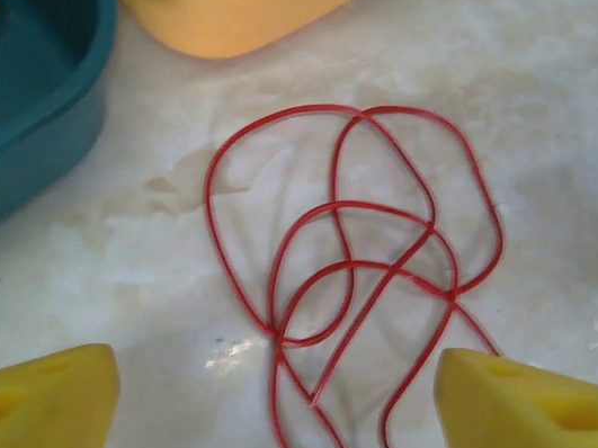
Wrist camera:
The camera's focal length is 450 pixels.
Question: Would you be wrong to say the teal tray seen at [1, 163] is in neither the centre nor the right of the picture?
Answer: no

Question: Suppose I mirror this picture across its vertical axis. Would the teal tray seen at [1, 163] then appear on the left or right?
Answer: right

